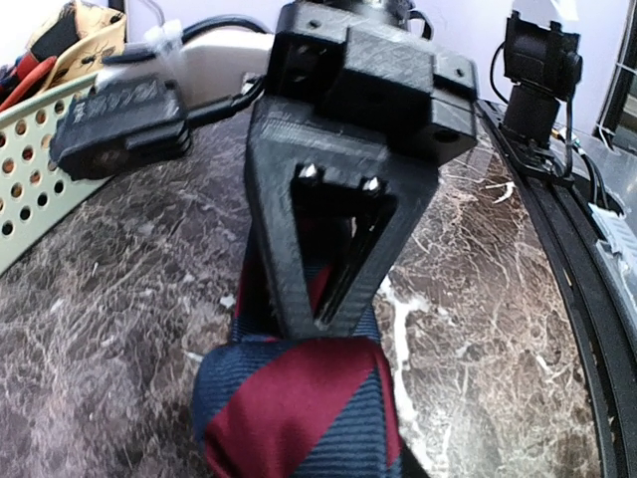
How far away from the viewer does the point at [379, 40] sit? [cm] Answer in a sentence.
In camera coordinates, the point at [379, 40] has a depth of 8.2 cm.

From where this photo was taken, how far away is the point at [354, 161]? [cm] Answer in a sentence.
The point at [354, 161] appears at a camera distance of 10.6 cm.

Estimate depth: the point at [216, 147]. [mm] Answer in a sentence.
The point at [216, 147] appears at a camera distance of 270 mm.

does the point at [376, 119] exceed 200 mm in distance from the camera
no

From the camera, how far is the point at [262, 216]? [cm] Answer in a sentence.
Relative to the camera, the point at [262, 216] sits at a depth of 10.4 cm.

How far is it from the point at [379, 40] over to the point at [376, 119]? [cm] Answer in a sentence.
In the real scene, the point at [379, 40] and the point at [376, 119] are separated by 2.6 cm, point to point.

